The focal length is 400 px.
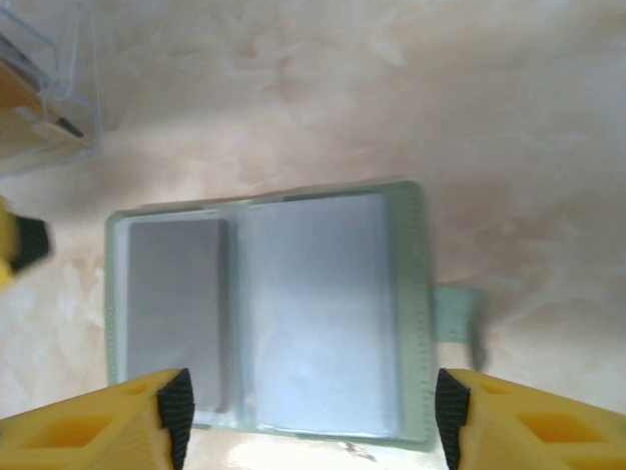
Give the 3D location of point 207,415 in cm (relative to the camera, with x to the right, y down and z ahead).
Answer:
(-4.7, 8.1, 17.4)

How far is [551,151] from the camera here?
0.474 feet

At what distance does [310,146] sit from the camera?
0.573ft

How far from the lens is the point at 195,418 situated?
176 millimetres

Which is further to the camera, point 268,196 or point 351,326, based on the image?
point 268,196

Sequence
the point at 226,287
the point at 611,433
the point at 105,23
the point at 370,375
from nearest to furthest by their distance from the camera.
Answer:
1. the point at 611,433
2. the point at 370,375
3. the point at 226,287
4. the point at 105,23

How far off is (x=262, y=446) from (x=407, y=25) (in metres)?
0.192

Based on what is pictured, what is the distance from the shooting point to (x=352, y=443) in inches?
6.35

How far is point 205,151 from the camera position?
0.192 meters

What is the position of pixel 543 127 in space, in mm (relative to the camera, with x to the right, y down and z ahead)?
(86, -40, 146)

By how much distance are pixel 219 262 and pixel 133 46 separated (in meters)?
0.130

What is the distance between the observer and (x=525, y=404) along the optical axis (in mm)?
71

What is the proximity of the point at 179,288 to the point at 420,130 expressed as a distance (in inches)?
4.98

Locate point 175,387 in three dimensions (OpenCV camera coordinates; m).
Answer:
(-0.031, 0.034, 0.087)

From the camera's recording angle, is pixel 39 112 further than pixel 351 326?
Yes

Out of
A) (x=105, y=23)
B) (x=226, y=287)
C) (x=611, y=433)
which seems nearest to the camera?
(x=611, y=433)

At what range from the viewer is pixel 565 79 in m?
0.144

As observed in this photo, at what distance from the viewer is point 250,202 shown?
18.1 centimetres

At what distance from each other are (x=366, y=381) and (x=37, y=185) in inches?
8.42

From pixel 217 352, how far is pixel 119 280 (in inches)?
2.63

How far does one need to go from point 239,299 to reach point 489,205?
0.109m

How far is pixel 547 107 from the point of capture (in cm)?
14.6

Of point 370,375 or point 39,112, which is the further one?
point 39,112
